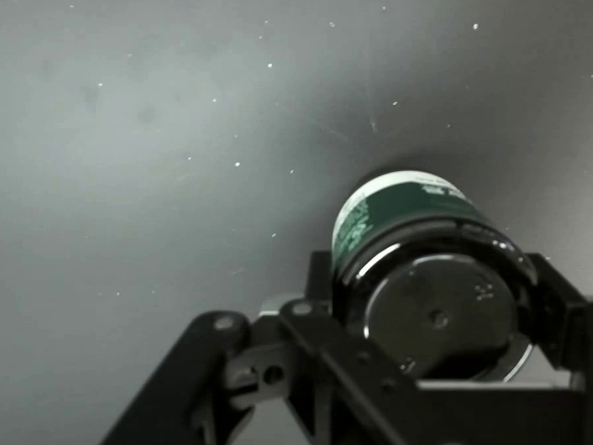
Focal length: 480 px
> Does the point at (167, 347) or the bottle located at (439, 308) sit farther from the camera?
The point at (167, 347) is the farther one.
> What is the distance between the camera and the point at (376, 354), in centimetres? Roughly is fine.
It's about 10cm away.
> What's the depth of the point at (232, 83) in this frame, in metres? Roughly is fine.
0.27m.
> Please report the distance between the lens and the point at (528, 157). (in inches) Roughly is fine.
11in, roughly.
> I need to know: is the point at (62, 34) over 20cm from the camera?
yes
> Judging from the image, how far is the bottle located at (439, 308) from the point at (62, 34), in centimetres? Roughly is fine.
The distance is about 25cm.
